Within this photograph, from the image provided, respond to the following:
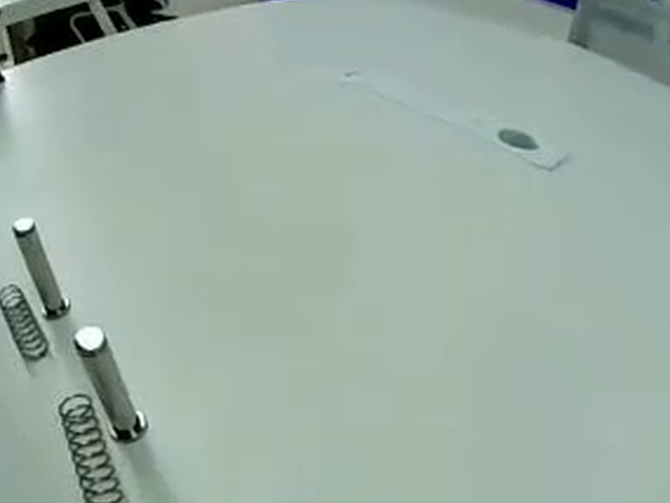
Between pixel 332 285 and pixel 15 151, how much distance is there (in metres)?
0.35

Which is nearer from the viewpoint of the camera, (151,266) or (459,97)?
(151,266)

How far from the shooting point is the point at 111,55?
64.1cm

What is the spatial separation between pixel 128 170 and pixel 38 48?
2.42 m

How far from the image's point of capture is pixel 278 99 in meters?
0.48

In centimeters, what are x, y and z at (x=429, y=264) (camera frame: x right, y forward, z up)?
(5.4, 28.3, -0.7)

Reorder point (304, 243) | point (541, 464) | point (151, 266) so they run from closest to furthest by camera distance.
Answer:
point (541, 464) → point (151, 266) → point (304, 243)

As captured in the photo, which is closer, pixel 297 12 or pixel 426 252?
pixel 426 252

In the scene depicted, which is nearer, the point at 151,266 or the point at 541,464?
the point at 541,464

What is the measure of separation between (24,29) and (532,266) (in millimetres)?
2881

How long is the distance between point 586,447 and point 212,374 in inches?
6.85

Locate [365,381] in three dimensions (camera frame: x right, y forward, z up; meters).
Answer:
(0.015, 0.215, -0.057)

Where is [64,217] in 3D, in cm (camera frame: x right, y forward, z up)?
(-18.5, 30.6, 2.6)

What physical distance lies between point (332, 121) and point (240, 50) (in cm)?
27.1

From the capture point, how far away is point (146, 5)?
2.31 meters

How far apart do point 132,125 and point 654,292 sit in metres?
0.45

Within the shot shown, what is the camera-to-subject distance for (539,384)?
0.22 meters

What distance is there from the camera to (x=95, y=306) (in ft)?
0.79

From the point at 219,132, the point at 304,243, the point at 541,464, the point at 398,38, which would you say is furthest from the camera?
the point at 398,38

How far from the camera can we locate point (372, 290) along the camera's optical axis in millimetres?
263

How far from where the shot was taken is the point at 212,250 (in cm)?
28.3

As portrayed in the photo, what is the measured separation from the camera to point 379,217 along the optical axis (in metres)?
0.32

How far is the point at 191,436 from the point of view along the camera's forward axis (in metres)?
0.19
